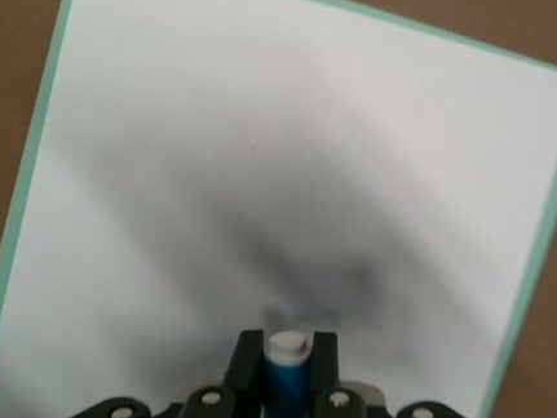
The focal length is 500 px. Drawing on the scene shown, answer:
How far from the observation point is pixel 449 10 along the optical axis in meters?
0.20

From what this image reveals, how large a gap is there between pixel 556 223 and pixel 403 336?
3.20 inches

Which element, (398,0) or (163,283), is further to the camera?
(163,283)

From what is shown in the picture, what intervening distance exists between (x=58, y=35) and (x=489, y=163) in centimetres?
18.7

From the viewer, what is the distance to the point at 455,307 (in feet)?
0.69

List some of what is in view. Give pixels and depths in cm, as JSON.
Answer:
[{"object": "blue marker", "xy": [284, 387], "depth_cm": 14.5}, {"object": "clipboard", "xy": [296, 129], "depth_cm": 20.7}]

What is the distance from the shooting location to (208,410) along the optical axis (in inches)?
4.63

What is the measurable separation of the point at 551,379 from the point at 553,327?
0.02 meters

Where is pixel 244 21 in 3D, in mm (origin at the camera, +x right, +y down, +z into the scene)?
(-14, -77, 203)

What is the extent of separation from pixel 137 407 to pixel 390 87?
14.8 centimetres

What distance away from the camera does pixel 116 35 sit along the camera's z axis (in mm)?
209

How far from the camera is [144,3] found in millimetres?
206

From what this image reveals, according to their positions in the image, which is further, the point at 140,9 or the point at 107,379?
the point at 107,379

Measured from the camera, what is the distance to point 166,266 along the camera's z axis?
21.9 centimetres

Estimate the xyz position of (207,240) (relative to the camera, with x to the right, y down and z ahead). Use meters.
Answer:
(-0.030, 0.013, 0.216)

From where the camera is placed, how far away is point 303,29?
0.20m

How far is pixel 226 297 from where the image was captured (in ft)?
0.72

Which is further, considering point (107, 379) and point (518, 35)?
point (107, 379)
